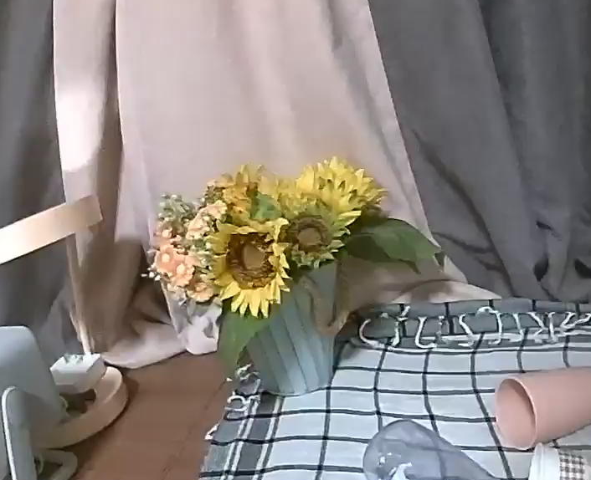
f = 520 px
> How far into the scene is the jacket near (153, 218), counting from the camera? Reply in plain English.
I can't tell, because I don't see any jacket.
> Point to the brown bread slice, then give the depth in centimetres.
I can't answer that: there isn't a brown bread slice in the photo.
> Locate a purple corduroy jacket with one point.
I can't see the purple corduroy jacket here.
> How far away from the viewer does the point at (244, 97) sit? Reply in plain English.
68.1 centimeters or so.
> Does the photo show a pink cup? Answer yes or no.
yes
